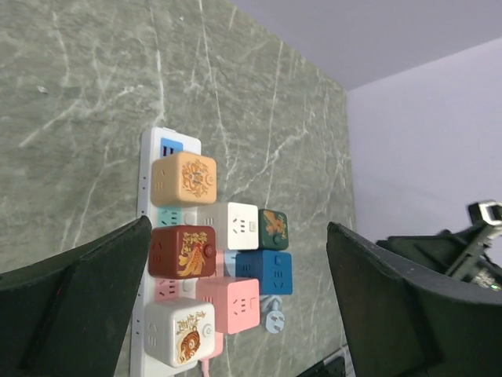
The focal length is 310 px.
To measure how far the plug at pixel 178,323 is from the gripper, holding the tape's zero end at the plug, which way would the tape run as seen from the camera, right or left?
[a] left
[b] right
b
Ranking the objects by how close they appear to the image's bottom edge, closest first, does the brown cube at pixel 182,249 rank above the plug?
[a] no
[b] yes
a
